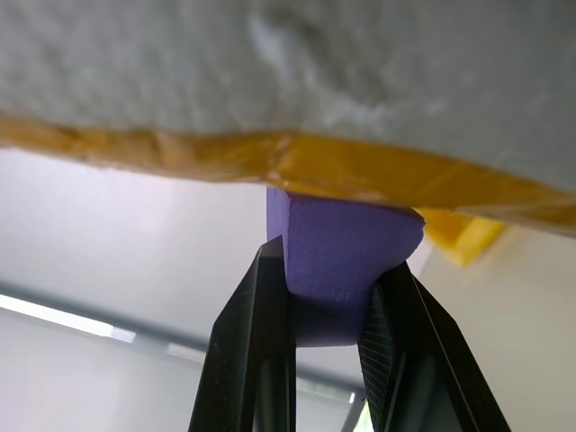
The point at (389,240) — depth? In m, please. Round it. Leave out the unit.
0.07
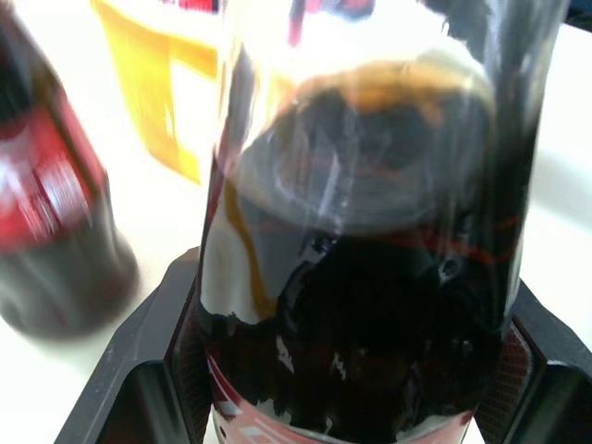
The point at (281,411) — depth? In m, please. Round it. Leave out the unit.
0.06
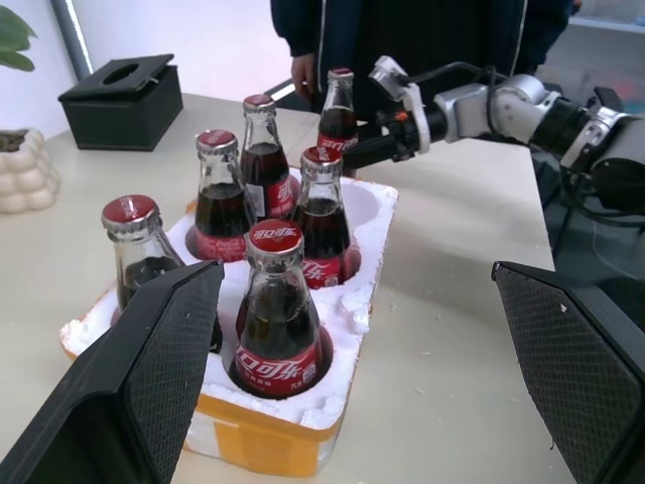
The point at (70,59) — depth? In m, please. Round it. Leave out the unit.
0.94
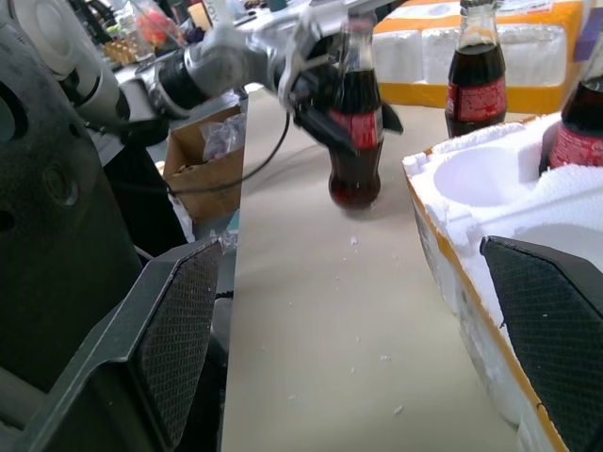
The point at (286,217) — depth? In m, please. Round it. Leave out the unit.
0.44
